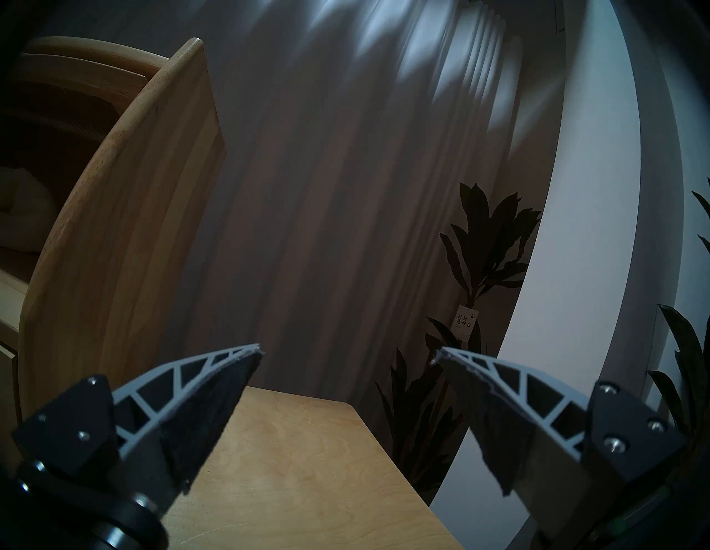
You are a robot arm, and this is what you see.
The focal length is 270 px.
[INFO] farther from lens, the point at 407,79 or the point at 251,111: the point at 407,79
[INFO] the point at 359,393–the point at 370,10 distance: 184cm
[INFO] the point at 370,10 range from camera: 111cm
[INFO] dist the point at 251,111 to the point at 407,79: 76cm
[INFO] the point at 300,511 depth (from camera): 26cm
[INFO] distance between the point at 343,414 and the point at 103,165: 53cm
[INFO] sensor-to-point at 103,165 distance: 13cm
